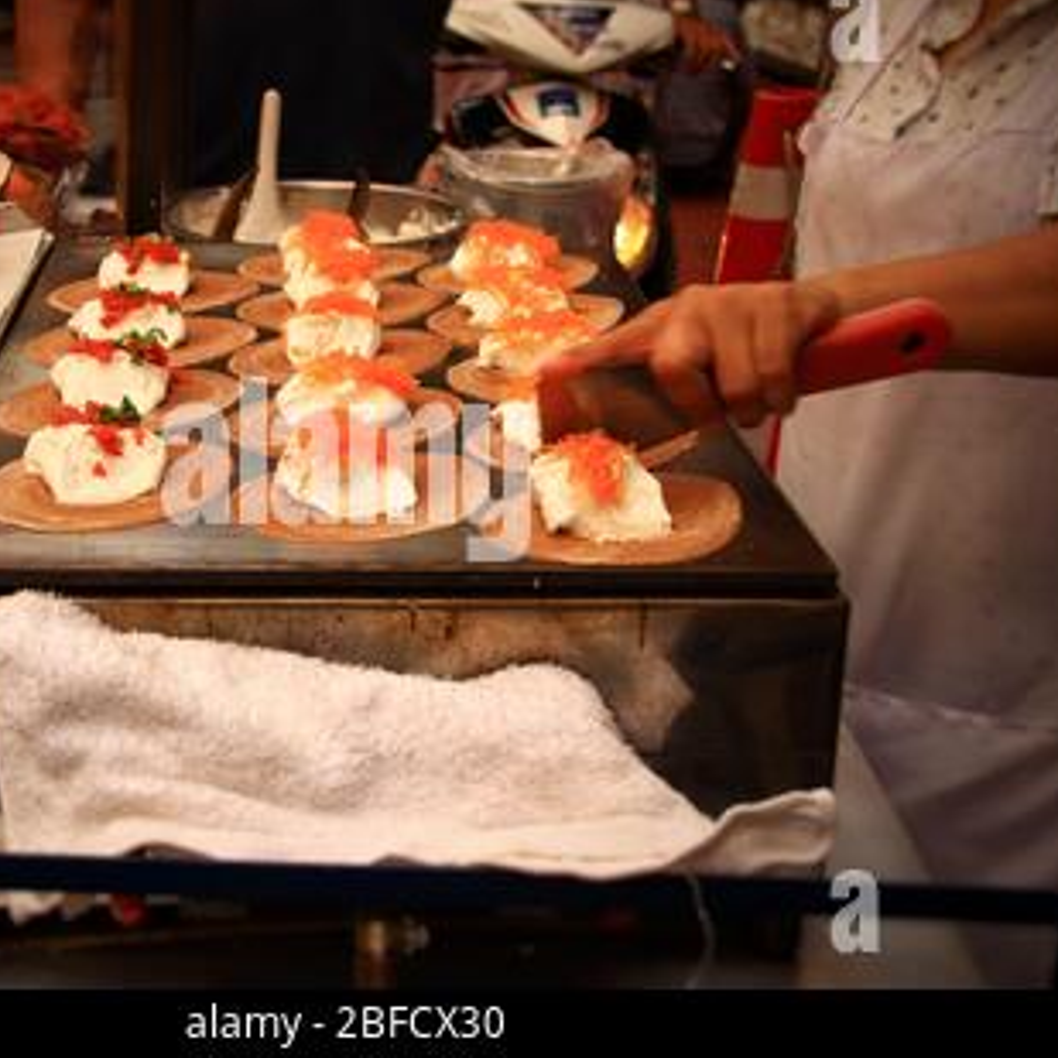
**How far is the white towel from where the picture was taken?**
93.3 cm

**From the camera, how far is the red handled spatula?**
94.8 cm

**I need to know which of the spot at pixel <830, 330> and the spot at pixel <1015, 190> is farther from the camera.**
The spot at pixel <1015, 190>

